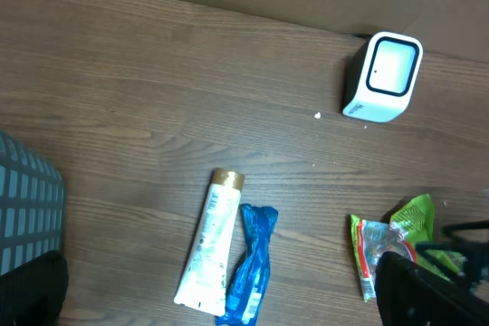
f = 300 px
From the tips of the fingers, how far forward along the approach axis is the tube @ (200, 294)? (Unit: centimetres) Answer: The along-axis distance from the fingertips to the tube @ (200, 294) works out to 23 cm.
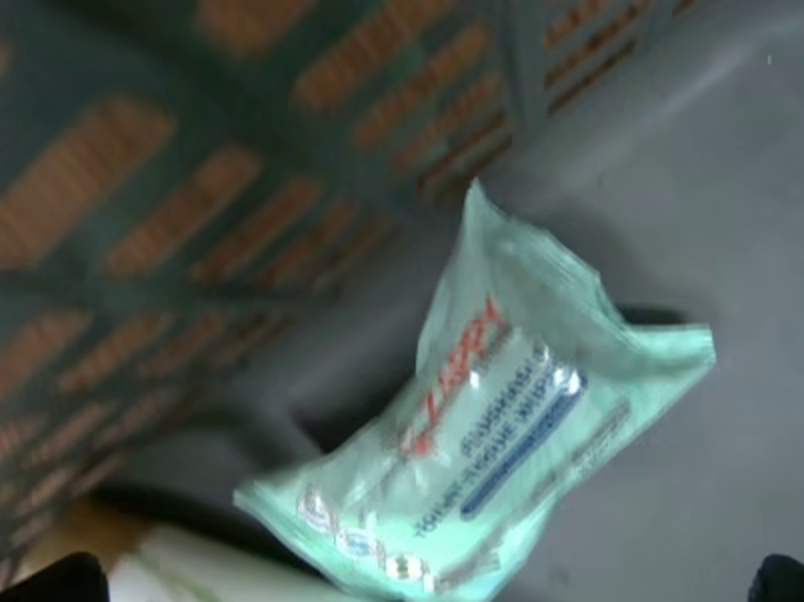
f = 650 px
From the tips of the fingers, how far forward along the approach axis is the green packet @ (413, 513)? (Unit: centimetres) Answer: The along-axis distance from the fingertips to the green packet @ (413, 513) works out to 7 cm.
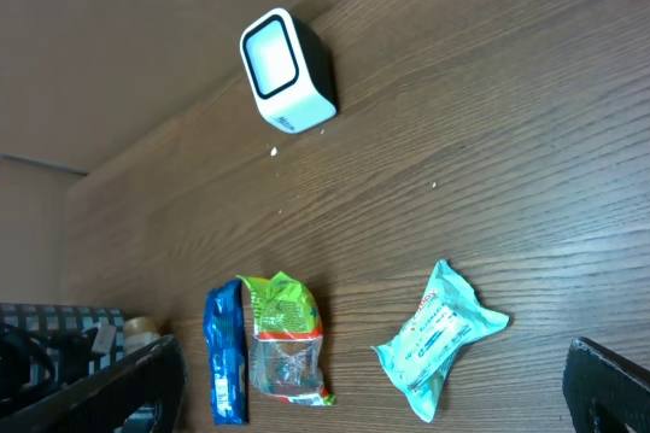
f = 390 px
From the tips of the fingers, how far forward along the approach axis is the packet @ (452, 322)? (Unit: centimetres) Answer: The along-axis distance from the fingertips to the packet @ (452, 322) works out to 20 cm.
